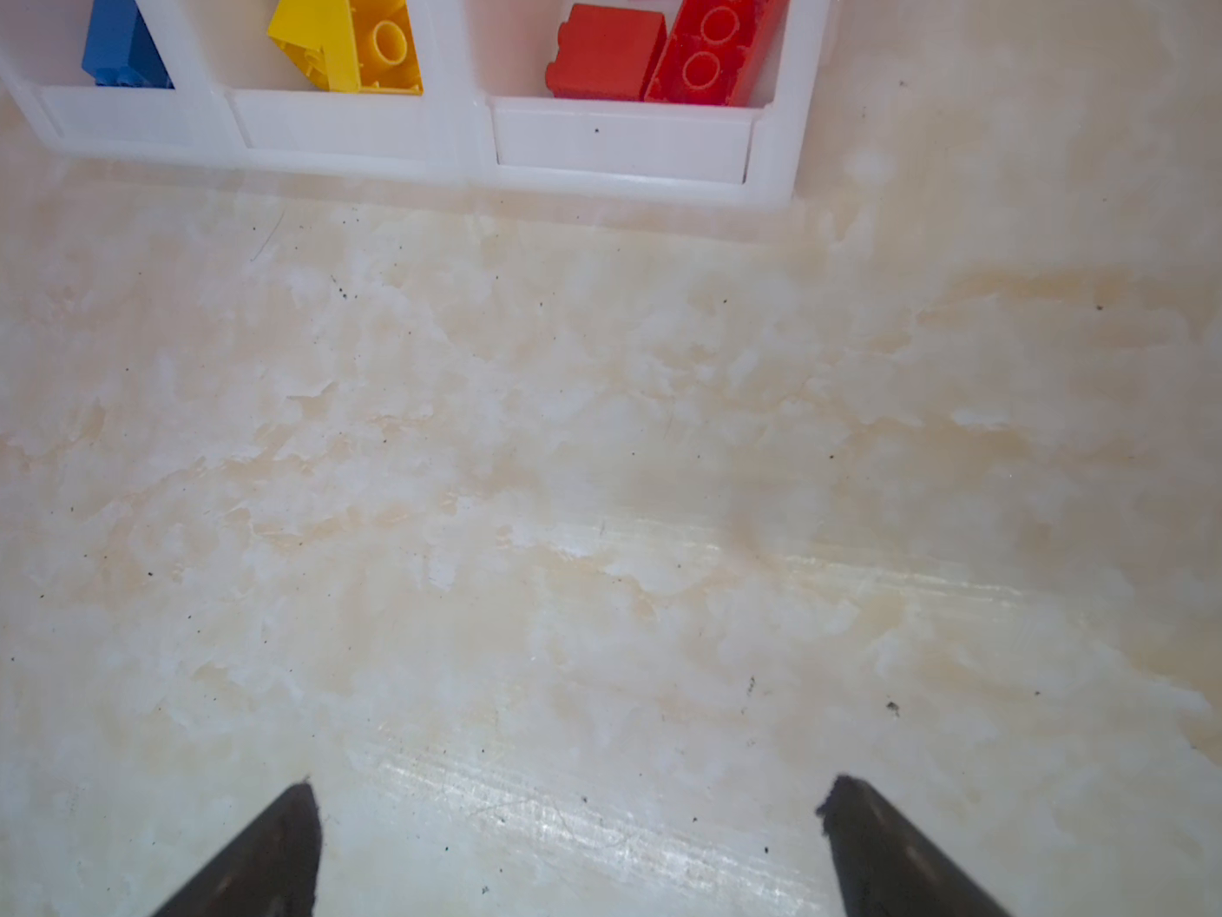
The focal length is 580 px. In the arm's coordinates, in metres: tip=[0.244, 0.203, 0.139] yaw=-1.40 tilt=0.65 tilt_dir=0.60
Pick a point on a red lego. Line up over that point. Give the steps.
Red lego: pixel (602, 65)
Where the gripper would land: (670, 668)
Error right in the picture: about -0.017 m
Error up in the picture: about 0.215 m
Picture right, in the arm's axes = (cos(yaw), sin(yaw)) = (cos(-1.40), sin(-1.40)) = (0.170, -0.985)
Picture up, in the arm's axes = (-sin(yaw), cos(yaw)) = (0.985, 0.170)
Move = error right * picture right + error up * picture up = -0.017 * (0.170, -0.985) + 0.215 * (0.985, 0.170) = (0.209, 0.053) m
New position = tip + move = (0.244, 0.203) + (0.209, 0.053) = (0.453, 0.256) m
Length of the move = sqrt(0.209^2 + 0.053^2) = 0.216 m
Lined up before the move (within 0.02 m)? 0.216 >= 0.02, so no
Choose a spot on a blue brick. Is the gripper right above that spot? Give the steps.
Blue brick: pixel (122, 58)
Where the gripper would land: (670, 668)
Error right in the picture: about -0.247 m
Error up in the picture: about 0.262 m
Picture right, in the arm's axes = (cos(yaw), sin(yaw)) = (cos(-1.40), sin(-1.40)) = (0.170, -0.985)
Picture up, in the arm's axes = (-sin(yaw), cos(yaw)) = (0.985, 0.170)
Move = error right * picture right + error up * picture up = -0.247 * (0.170, -0.985) + 0.262 * (0.985, 0.170) = (0.216, 0.288) m
New position = tip + move = (0.244, 0.203) + (0.216, 0.288) = (0.460, 0.491) m
Length of the move = sqrt(0.216^2 + 0.288^2) = 0.360 m
Lined up (within 0.02 m)? 0.360 >= 0.02, so no
